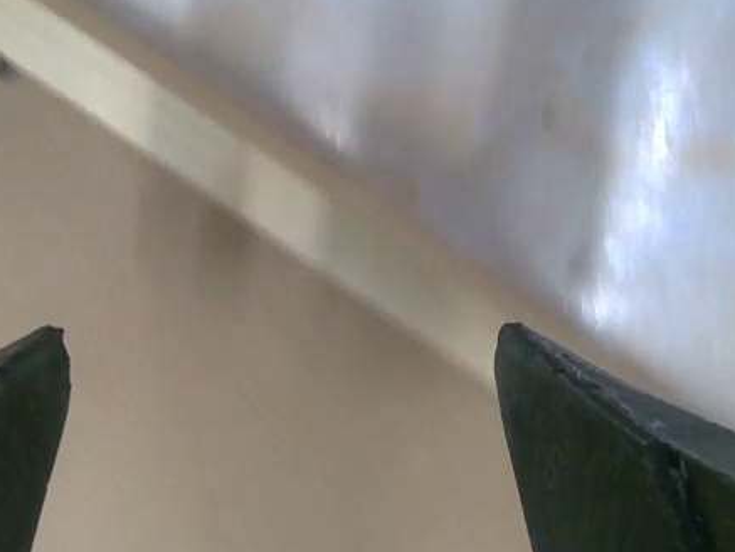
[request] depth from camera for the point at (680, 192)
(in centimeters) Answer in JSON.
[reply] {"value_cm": 15.8}
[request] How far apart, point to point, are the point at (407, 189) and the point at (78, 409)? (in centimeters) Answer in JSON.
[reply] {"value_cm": 11.8}
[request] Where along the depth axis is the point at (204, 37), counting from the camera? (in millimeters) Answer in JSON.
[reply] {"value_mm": 155}
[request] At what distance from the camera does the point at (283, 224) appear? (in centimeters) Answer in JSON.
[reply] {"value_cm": 17.2}
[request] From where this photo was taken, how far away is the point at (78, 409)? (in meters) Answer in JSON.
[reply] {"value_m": 0.207}
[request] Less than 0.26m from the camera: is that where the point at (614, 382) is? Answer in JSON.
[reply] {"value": true}
